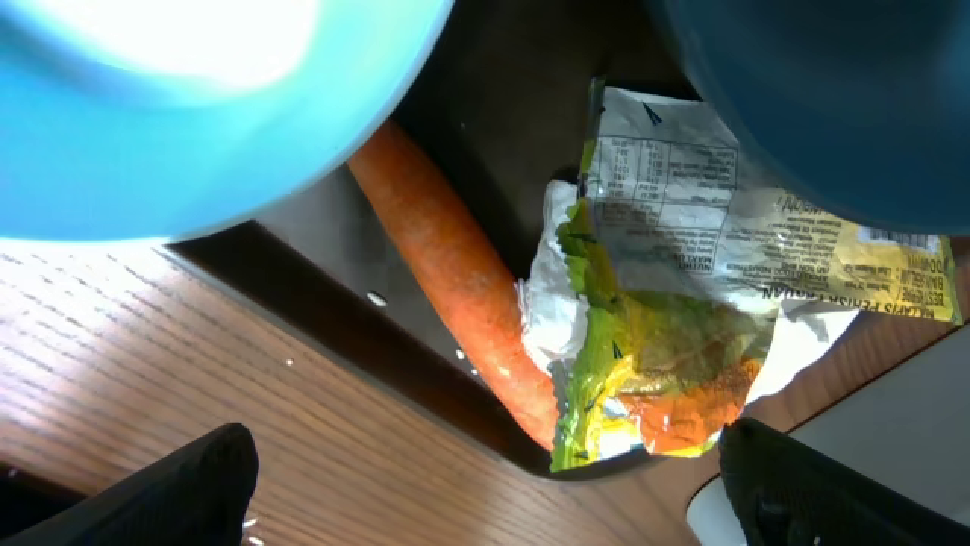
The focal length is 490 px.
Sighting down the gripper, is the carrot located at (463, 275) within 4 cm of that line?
yes

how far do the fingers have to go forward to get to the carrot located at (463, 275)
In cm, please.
4

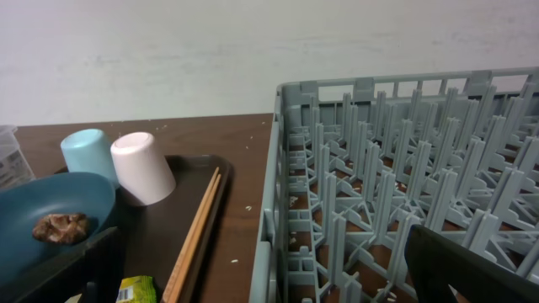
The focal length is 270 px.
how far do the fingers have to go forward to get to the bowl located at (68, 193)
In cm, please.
24

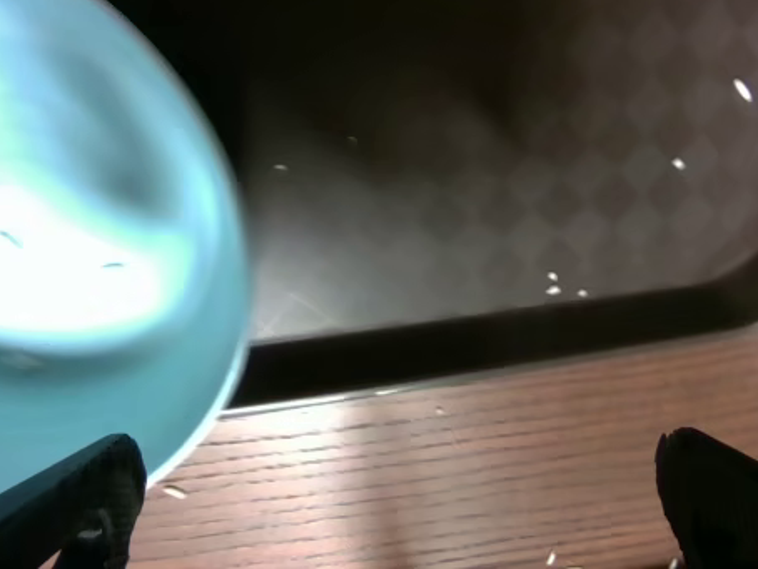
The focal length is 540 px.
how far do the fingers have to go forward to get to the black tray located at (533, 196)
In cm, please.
8

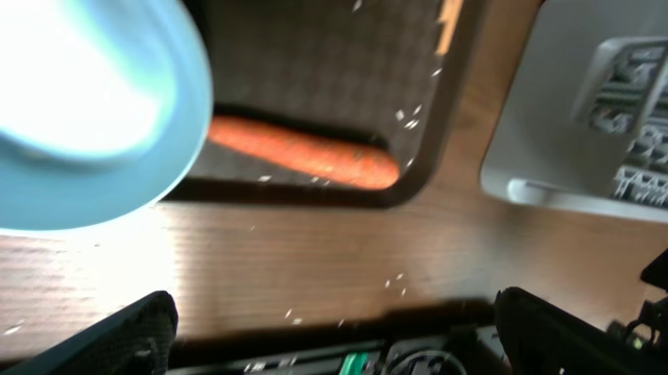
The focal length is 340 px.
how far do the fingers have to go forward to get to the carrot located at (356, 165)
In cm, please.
13

